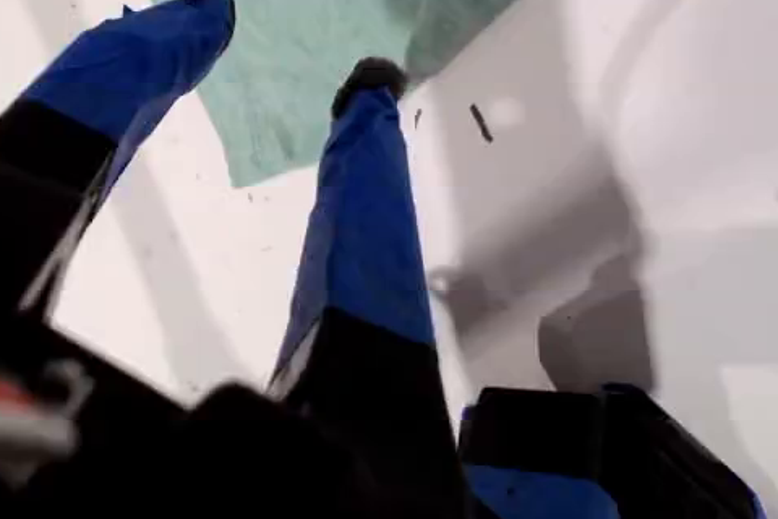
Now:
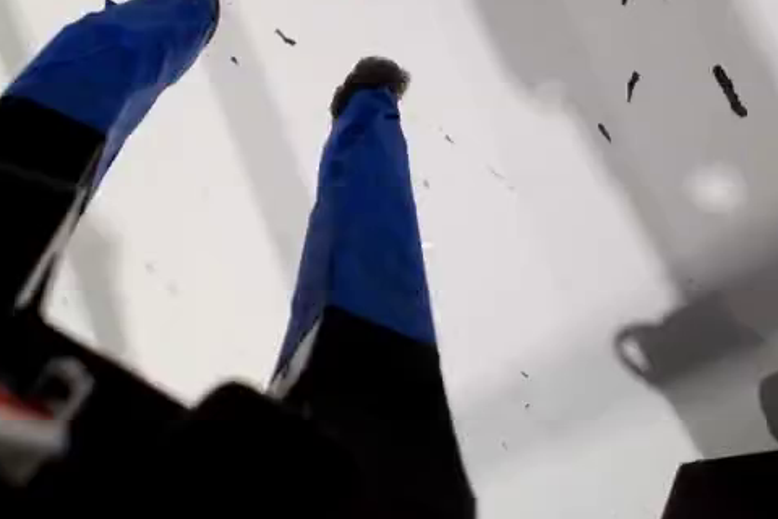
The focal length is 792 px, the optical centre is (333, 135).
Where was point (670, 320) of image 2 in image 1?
[474, 280]
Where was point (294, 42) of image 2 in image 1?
hidden
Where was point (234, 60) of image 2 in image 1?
hidden
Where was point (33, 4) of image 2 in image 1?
out of view
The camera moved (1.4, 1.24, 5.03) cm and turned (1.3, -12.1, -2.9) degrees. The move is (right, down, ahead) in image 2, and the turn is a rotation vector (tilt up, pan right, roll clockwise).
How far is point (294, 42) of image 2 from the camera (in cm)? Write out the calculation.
Same point in image 1: hidden, so can't triangulate
Depth by eye ≈ 31.1 cm
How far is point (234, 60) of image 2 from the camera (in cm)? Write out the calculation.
Same point in image 1: hidden, so can't triangulate
Depth by eye ≈ 33.2 cm
